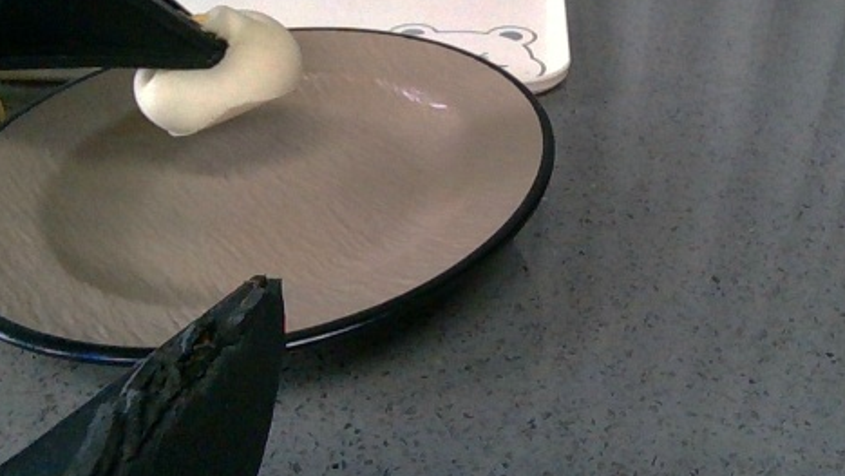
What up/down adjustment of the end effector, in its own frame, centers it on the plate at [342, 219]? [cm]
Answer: 10.6 centimeters down
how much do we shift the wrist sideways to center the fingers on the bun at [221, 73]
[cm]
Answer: 12.1 centimeters to the left
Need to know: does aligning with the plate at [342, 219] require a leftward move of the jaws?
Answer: yes
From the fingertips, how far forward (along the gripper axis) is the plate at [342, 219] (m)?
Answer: roughly 0.160 meters
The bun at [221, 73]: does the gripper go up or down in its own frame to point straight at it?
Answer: down
